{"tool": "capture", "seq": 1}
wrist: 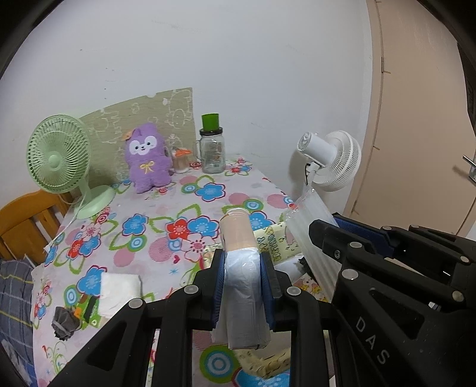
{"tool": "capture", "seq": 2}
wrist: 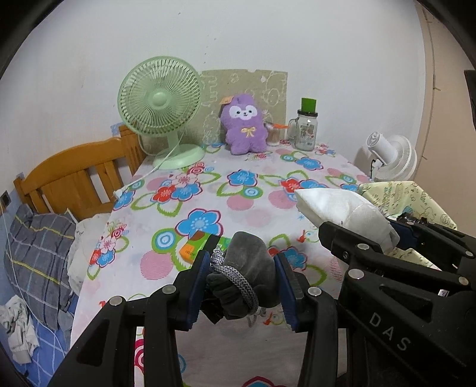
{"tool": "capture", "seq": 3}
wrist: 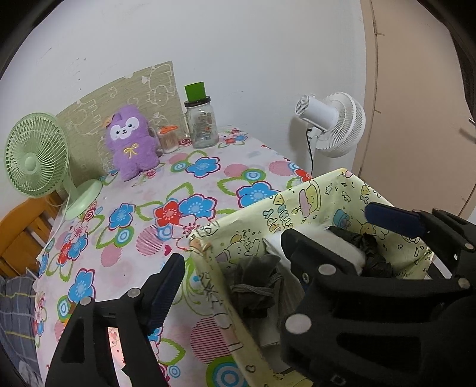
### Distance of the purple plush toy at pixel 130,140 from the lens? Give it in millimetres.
399

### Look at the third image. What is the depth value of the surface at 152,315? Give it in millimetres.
65

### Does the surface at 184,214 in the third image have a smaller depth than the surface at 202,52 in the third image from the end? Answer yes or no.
Yes.

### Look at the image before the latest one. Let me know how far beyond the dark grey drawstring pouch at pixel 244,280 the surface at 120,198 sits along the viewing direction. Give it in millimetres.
296

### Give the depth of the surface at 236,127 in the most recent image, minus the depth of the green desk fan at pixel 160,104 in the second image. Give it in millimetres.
297

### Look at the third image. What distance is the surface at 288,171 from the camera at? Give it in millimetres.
367

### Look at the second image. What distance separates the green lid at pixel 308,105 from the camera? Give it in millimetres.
502

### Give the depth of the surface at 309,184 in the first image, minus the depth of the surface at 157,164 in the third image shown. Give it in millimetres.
308

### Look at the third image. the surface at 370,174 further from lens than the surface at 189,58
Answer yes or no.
Yes.

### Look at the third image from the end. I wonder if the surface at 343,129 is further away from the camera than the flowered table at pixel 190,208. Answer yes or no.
Yes.

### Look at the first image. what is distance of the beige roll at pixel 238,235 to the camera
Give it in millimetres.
122

